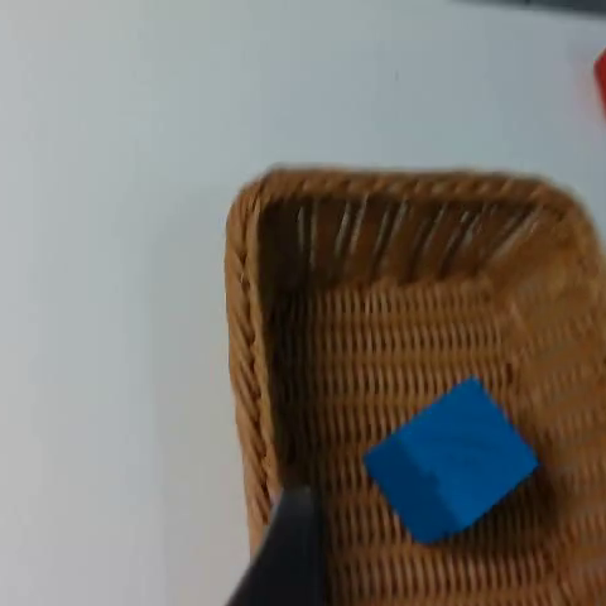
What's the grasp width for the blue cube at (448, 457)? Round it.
about 7 cm
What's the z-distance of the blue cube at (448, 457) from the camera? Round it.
about 34 cm
